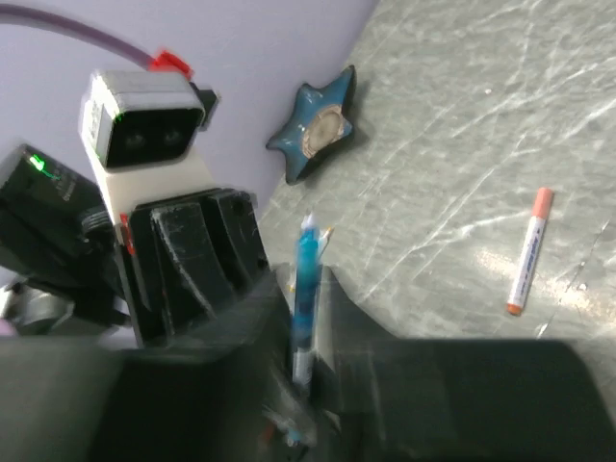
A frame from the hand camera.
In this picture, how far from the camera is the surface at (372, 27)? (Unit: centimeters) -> 68.6 centimeters
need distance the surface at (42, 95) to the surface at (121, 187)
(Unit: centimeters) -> 47.1 centimeters
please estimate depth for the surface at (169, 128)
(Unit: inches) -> 6.9 inches
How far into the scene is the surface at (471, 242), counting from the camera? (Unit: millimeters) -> 400 millimeters
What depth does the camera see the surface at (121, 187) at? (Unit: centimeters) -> 17.9 centimeters
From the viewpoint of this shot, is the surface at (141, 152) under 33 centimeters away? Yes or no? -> yes
